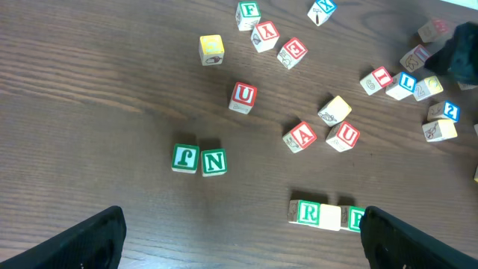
Query: After a horizontal flip of the image, would the red-lettered cube at (301, 137) sit on the right side of the skewed yellow cube at (211, 47)?
Result: no
Query: In a horizontally flipped copy of this image, which side of the skewed yellow cube at (211, 47) would the red-lettered cube at (301, 137) be on, right or left?
Result: left
Query: Scanning the photo from top to bottom, do you reach the skewed yellow cube at (211, 47) after the red-lettered cube at (301, 137)?
Result: no
